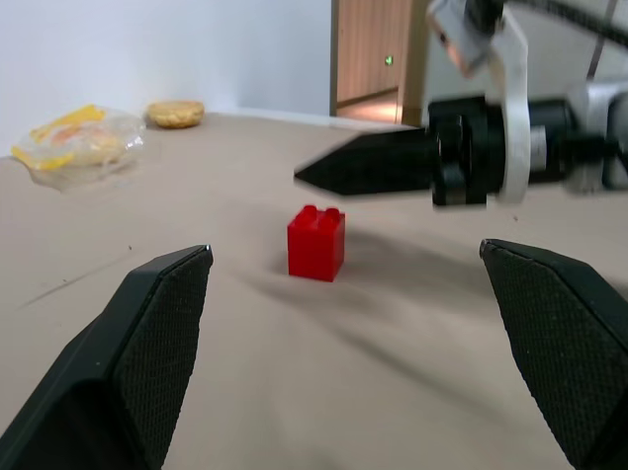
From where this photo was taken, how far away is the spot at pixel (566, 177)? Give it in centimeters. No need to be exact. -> That's 19 cm.
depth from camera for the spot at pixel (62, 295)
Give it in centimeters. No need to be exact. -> The depth is 24 cm.
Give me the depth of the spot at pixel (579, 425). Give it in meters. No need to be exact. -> About 0.07 m from the camera.
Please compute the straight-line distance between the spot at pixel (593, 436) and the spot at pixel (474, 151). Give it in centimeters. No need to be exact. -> approx 14 cm
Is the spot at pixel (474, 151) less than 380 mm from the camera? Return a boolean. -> true
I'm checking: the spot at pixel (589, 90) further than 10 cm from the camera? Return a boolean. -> true
